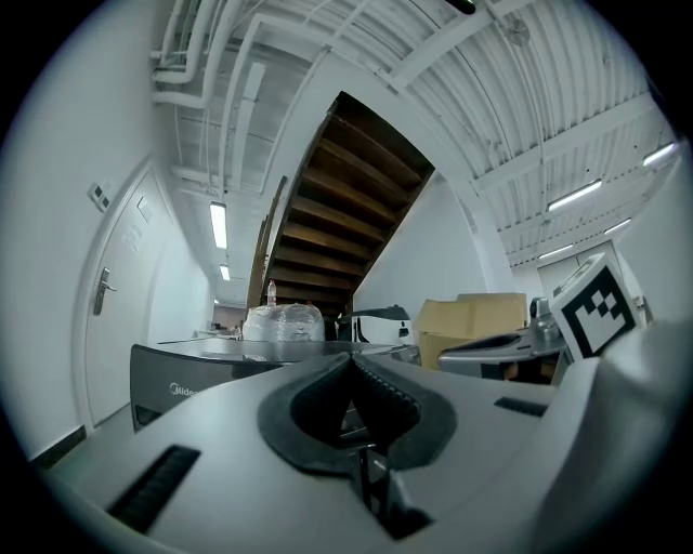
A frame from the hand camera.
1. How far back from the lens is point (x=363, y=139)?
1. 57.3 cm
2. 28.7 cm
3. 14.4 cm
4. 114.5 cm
4.
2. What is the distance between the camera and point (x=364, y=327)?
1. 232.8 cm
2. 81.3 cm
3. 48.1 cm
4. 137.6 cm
4.
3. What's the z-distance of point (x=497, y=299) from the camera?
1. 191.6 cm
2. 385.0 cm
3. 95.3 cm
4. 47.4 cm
3.
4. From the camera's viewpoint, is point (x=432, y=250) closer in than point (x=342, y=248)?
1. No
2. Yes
2.
